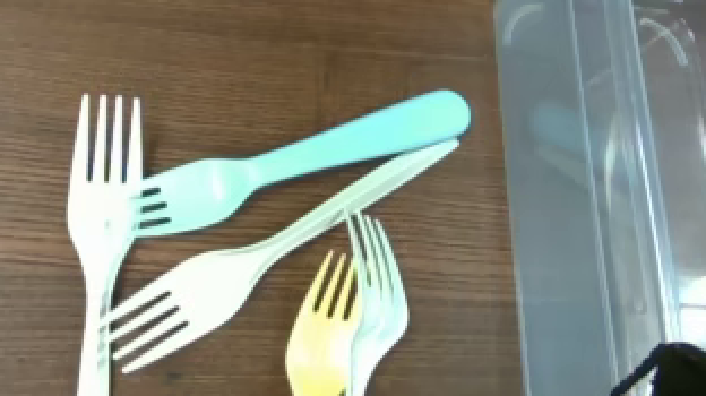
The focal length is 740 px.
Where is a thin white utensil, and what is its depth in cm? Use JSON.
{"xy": [191, 299], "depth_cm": 27.0}
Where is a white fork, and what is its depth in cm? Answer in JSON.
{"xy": [105, 184], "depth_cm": 27.6}
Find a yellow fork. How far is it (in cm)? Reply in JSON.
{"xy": [320, 342], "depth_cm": 27.4}
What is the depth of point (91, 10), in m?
0.302
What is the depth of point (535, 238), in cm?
29.0
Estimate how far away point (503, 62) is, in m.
0.332
